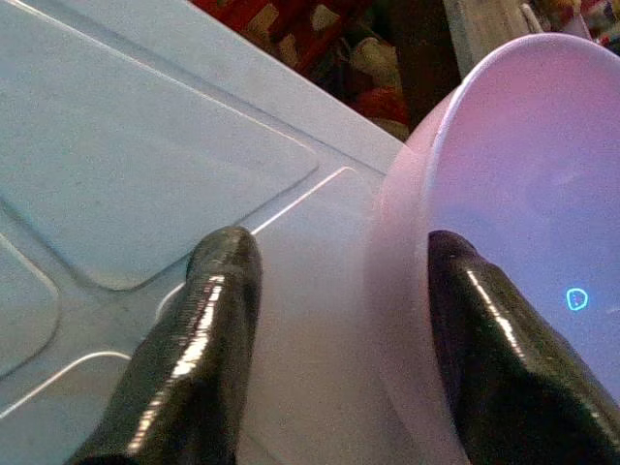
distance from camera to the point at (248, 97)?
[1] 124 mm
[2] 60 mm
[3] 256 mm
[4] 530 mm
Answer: 1
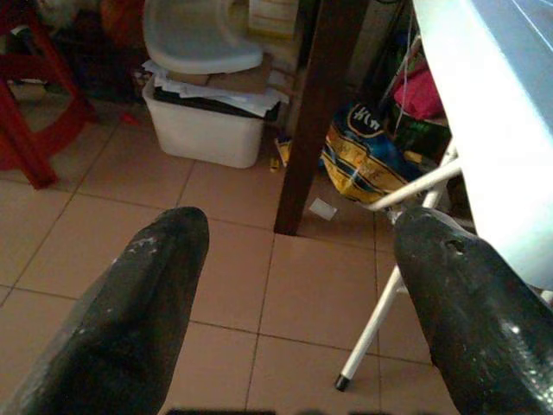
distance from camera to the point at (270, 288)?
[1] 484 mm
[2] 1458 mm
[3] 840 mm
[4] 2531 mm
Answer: 3
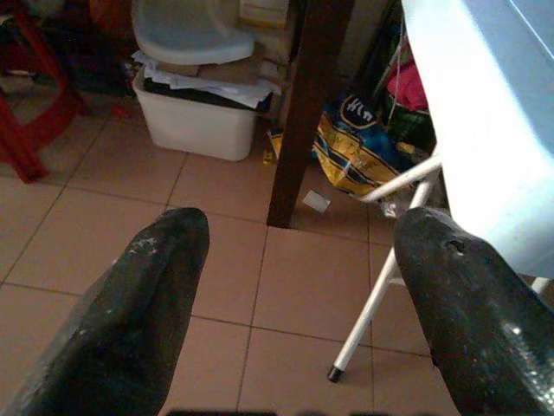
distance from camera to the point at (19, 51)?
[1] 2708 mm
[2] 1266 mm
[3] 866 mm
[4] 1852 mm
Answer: 3
